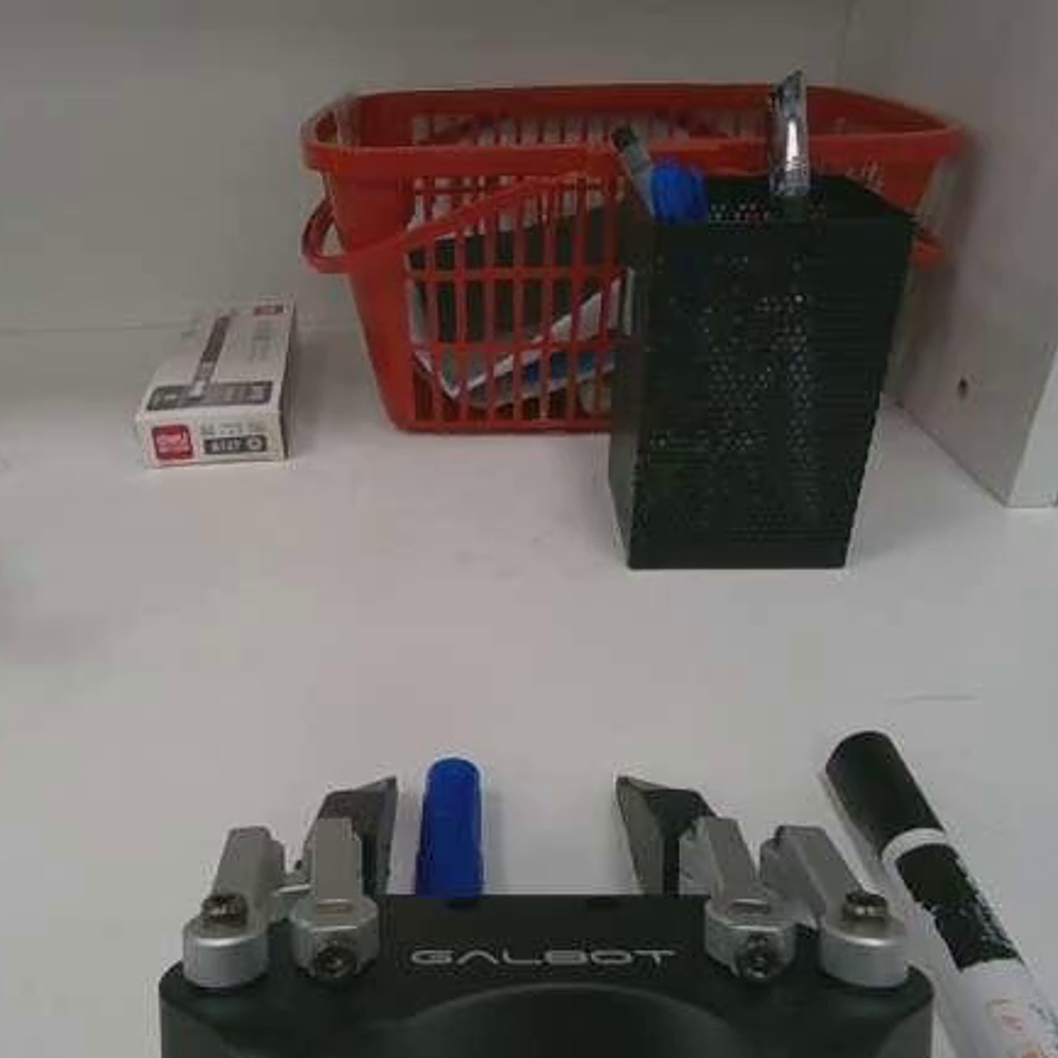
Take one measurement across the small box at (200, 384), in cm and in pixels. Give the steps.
Real size ≈ 6.0 cm
Opposite edges: (147, 384), (289, 384)
Size in the image = 289 - 147 = 142 px
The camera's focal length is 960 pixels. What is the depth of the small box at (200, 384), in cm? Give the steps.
Distance from the camera = focal length · real size / size in the image = 960 · 6.0 / 142 = 40.6 cm
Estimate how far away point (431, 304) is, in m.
0.362
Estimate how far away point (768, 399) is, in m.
0.279
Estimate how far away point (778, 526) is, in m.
0.303
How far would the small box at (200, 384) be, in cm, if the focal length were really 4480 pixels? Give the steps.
Distance from the camera = focal length · real size / size in the image = 4480 · 6.0 / 142 = 189.3 cm
